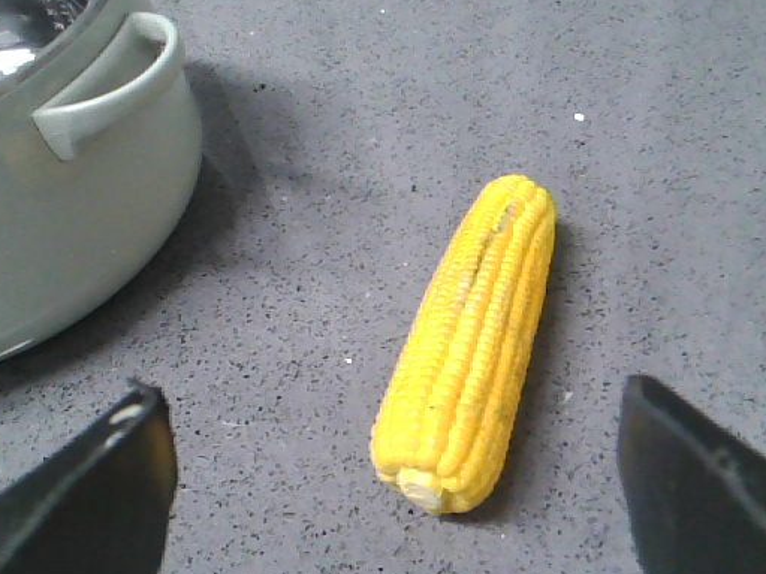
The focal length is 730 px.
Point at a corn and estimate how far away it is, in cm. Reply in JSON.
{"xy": [449, 405], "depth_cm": 25.6}
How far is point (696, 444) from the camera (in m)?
0.083
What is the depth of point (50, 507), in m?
0.073
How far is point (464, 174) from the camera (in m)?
0.408
